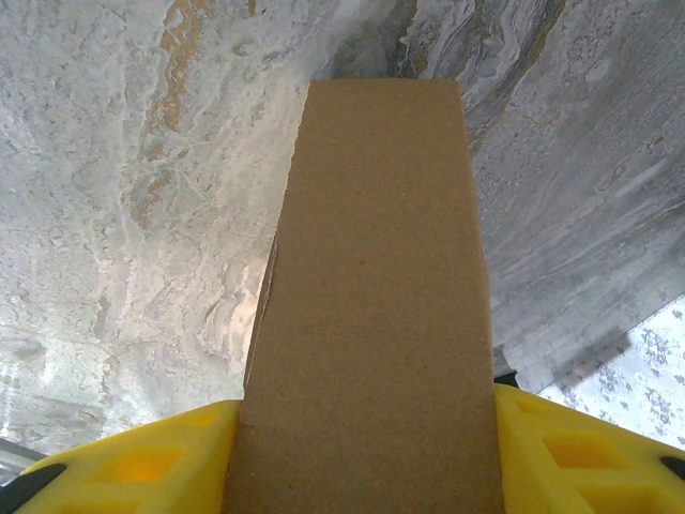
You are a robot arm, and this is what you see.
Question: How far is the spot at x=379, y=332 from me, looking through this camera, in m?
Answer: Approx. 0.085 metres

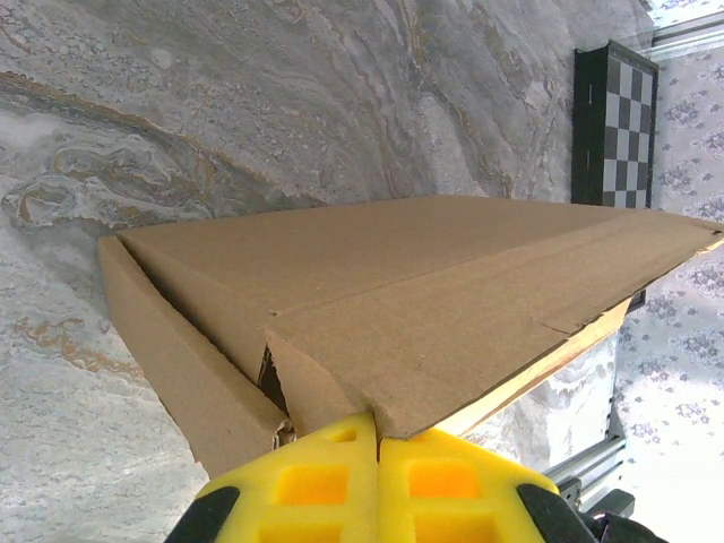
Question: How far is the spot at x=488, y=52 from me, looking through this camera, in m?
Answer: Approx. 0.432 metres

